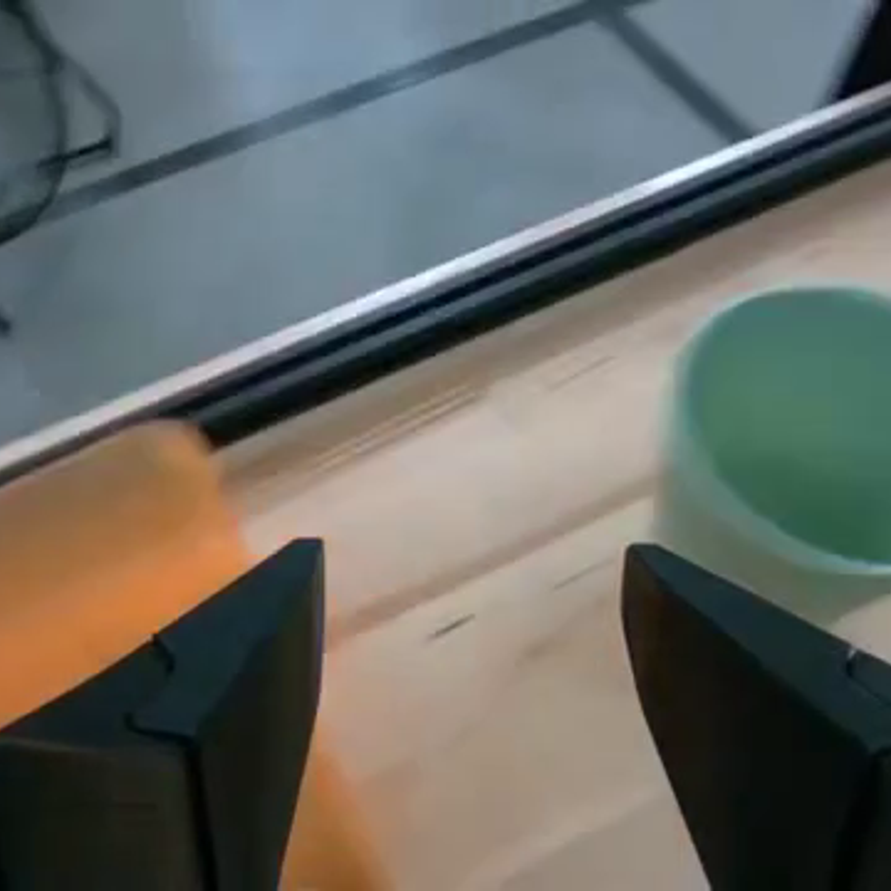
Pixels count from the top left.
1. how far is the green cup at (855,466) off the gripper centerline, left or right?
0.125 meters right
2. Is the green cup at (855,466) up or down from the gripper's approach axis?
down
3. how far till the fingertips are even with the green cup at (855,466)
around 0.127 meters
